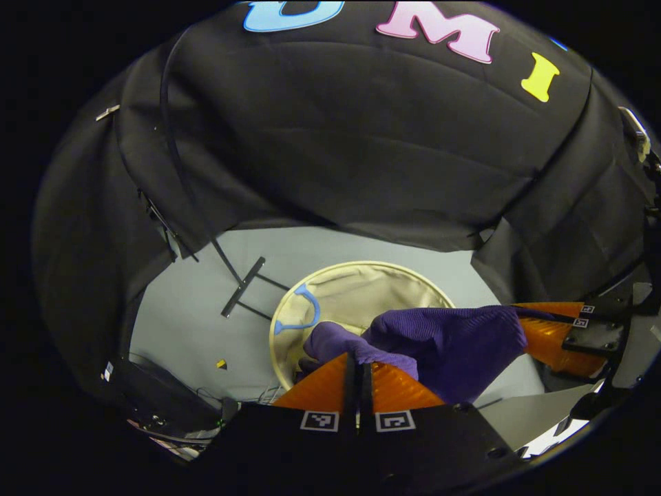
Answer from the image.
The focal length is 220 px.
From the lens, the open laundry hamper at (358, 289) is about 51 centimeters away.
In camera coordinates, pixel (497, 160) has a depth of 54 centimeters.
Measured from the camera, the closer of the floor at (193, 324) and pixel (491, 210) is the floor at (193, 324).
